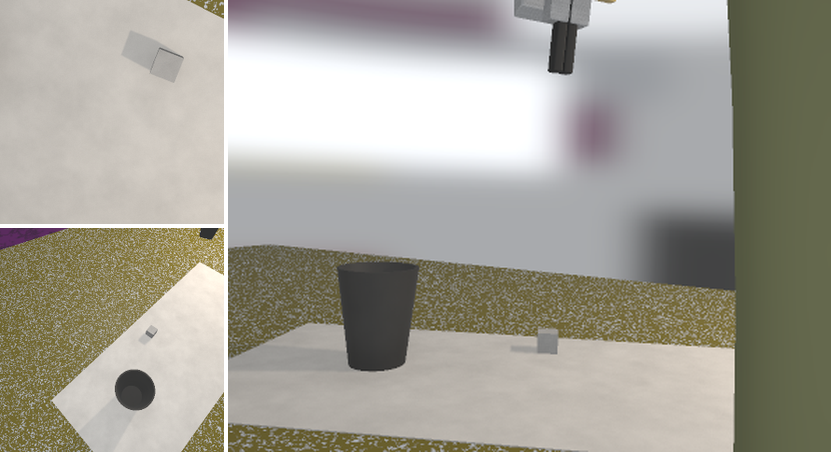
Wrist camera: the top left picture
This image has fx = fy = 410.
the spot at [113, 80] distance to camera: 0.404 meters
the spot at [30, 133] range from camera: 0.426 meters
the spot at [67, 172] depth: 0.430 meters
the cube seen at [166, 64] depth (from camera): 0.371 meters
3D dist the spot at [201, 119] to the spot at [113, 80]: 0.095 meters
